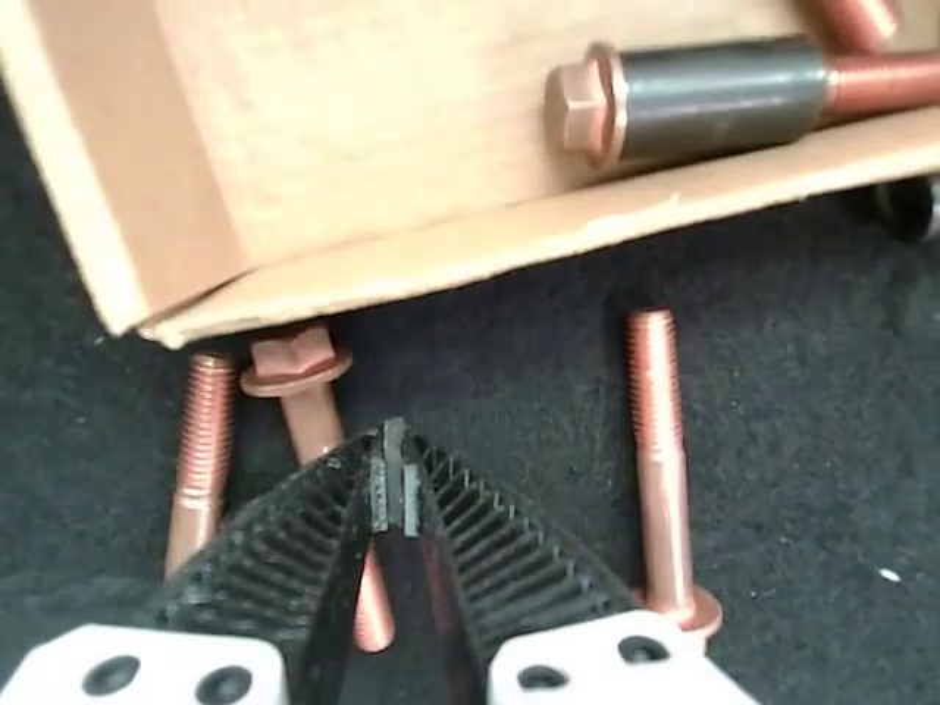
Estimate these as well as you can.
<question>With y measured upward from the image's bottom edge, is the y of the short dark grey metal sleeve near (720, 99) greater than the y of the copper bolt near (200, 466)?</question>
<answer>yes</answer>
<question>Panning a tight window horizontally from the copper bolt near (200, 466) toward the short dark grey metal sleeve near (720, 99): is that a pan to the right or left?</question>
<answer>right</answer>
<question>So that the arms' paths don't cross, which object should the right-hand arm in the image handle, the short dark grey metal sleeve near (720, 99) or the copper bolt near (200, 466)?</question>
<answer>the short dark grey metal sleeve</answer>
<question>If pixel rows were numbered from the bottom of the photo upward, which of the copper bolt near (200, 466) or the short dark grey metal sleeve near (720, 99) would sit on a lower-numbered row?</question>
<answer>the copper bolt</answer>
